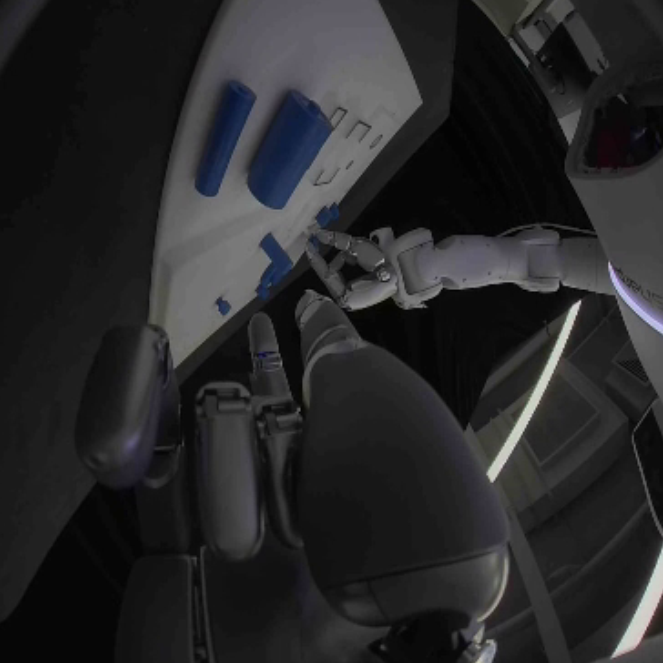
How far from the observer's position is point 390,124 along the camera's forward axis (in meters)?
0.302

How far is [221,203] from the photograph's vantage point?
0.491ft

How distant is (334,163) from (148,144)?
17.8 centimetres

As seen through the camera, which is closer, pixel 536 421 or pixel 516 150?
pixel 516 150

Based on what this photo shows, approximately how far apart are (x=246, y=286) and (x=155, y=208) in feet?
0.752

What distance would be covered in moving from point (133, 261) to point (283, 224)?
0.607ft

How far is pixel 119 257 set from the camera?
100mm

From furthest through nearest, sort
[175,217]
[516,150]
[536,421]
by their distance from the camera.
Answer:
[536,421], [516,150], [175,217]

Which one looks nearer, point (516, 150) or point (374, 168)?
point (374, 168)

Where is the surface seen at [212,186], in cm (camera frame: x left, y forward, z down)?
(5.9, 10.9, -6.0)

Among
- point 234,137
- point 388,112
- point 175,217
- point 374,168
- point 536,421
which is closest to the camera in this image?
point 234,137

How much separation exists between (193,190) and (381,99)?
8.25 inches

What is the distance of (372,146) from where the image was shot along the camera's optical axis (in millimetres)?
307

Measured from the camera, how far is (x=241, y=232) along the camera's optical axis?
0.184m

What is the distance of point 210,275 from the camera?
0.622 ft

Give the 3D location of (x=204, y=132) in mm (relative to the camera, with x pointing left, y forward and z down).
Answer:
(57, 94, -77)

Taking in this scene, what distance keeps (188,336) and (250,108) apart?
21.7 centimetres

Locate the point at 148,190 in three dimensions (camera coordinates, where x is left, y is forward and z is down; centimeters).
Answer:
(8.6, 9.3, -5.7)

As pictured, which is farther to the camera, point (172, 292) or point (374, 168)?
point (374, 168)

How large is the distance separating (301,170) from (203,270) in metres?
0.093

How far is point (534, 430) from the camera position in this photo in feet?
6.498

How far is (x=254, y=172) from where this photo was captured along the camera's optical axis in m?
0.142

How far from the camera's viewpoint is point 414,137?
0.509m
